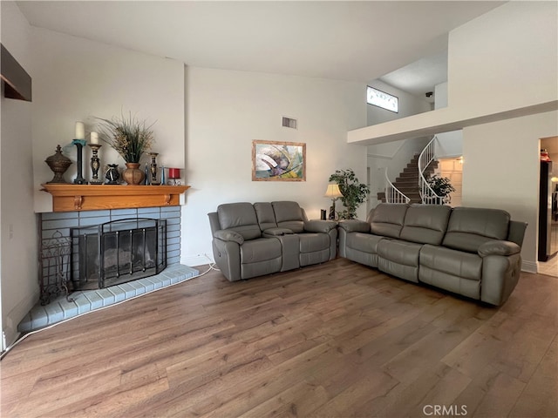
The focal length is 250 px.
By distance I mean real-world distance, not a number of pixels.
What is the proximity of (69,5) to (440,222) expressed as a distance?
493 cm

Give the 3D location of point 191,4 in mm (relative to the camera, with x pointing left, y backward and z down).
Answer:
(932, -2695, -2175)

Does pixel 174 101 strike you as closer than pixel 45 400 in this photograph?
No

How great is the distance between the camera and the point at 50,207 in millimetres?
2799

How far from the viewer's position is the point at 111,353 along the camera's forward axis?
6.23 feet

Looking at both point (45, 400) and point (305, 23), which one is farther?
point (305, 23)

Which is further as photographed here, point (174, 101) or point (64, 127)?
point (174, 101)

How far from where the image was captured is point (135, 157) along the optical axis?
3.29m

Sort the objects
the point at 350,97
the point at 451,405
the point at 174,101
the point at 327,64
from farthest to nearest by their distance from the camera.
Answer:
1. the point at 350,97
2. the point at 327,64
3. the point at 174,101
4. the point at 451,405

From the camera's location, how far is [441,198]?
6328mm

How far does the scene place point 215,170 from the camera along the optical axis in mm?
4262

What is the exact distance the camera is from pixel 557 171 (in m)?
4.80

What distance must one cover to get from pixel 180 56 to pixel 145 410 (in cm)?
411

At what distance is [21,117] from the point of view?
2447 millimetres

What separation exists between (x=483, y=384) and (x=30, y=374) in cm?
293

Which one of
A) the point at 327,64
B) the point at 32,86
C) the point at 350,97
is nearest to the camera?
the point at 32,86

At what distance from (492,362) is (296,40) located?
408 cm

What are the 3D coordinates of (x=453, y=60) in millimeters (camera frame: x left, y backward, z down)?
(-2704, -3920, -2300)

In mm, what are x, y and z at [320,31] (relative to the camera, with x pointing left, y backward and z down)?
(-550, -3363, -2355)

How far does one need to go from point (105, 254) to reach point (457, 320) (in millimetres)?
3938

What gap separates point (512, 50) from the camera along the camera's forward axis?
3375mm

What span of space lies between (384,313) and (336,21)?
136 inches

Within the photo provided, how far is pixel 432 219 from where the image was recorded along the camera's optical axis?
11.6ft
